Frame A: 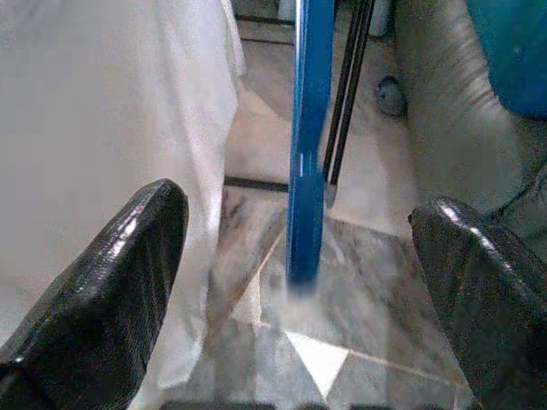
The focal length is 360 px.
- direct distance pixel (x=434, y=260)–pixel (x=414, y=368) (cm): 74.7
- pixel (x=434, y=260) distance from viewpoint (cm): 9.0
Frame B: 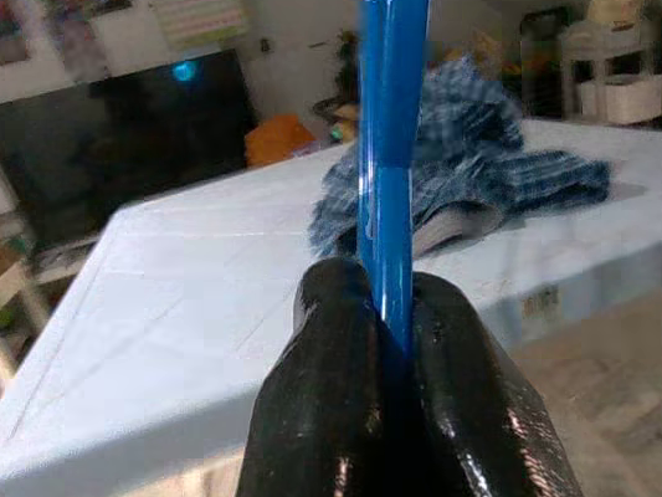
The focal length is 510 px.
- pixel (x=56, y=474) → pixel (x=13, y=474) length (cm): 2.3
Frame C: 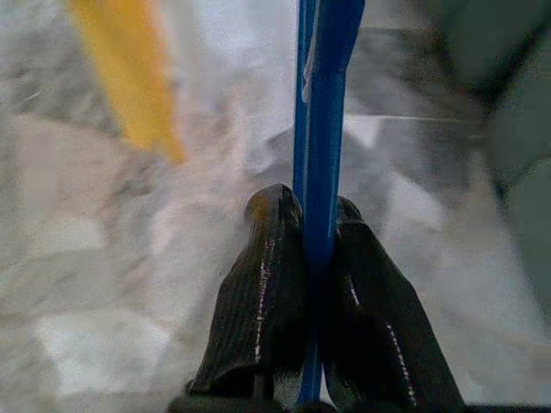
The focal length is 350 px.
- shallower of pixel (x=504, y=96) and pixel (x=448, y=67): pixel (x=504, y=96)
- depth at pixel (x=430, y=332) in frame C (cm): 5.9
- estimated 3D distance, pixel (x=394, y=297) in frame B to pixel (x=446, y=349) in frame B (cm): 1.2
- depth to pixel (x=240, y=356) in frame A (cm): 72.3
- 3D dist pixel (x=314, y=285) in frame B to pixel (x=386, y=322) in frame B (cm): 1.4
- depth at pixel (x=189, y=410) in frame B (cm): 31.0
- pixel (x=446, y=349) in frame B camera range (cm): 6.5
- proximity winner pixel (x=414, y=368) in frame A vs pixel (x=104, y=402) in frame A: pixel (x=104, y=402) in frame A
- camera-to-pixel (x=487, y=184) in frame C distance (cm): 82.6
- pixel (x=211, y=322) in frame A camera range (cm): 75.6
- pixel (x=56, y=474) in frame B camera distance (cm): 29.3
